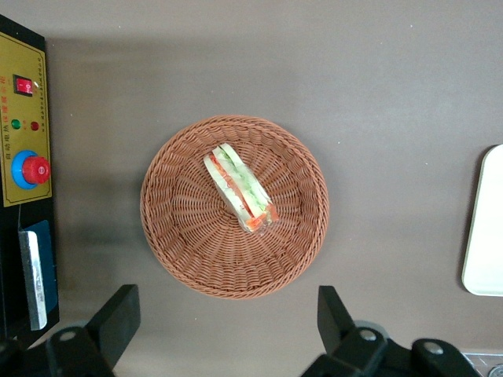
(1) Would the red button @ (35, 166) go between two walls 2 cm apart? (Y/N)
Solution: N
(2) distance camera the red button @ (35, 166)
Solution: 452 mm
